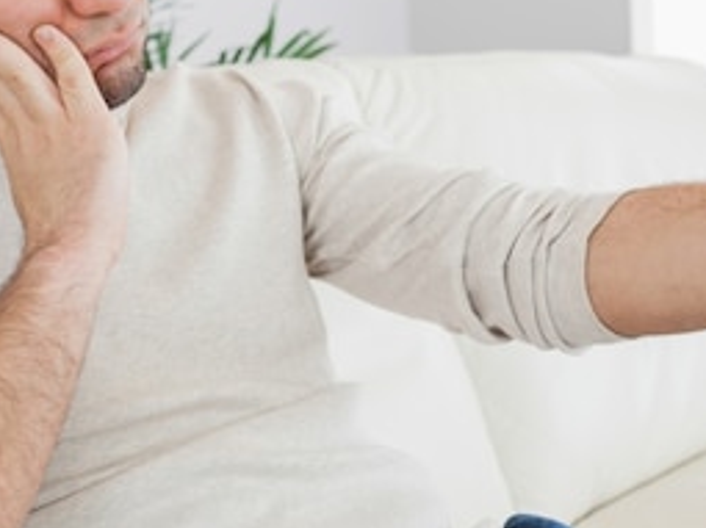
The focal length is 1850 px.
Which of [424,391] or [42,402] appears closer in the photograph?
[42,402]

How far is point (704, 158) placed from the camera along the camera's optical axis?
268 cm

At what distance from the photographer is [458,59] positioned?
2.39 meters

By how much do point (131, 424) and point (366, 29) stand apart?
9.69ft

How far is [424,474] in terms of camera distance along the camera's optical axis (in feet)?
4.83

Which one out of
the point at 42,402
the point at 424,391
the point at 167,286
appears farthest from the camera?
the point at 424,391

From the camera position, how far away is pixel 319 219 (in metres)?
1.52

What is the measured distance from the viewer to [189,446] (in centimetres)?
134

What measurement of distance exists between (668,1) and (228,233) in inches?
119

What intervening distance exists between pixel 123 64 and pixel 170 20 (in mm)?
2105

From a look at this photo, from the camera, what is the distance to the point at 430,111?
7.20ft

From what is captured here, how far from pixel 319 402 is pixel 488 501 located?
2.07ft

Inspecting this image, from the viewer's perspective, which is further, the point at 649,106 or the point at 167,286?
the point at 649,106

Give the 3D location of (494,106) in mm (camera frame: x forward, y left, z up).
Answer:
(2305, -177, 198)

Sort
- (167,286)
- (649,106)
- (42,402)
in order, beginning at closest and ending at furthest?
(42,402) < (167,286) < (649,106)

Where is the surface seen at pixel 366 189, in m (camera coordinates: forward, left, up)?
(1.50, -0.01, 0.06)

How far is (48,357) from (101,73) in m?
0.27

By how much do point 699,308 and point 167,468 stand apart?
40 cm

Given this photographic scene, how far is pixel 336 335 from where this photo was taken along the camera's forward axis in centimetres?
189

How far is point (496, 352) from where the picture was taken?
213 centimetres

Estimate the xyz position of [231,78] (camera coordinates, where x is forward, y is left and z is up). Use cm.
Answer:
(158, 10, 16)

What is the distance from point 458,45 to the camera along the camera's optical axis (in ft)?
14.4
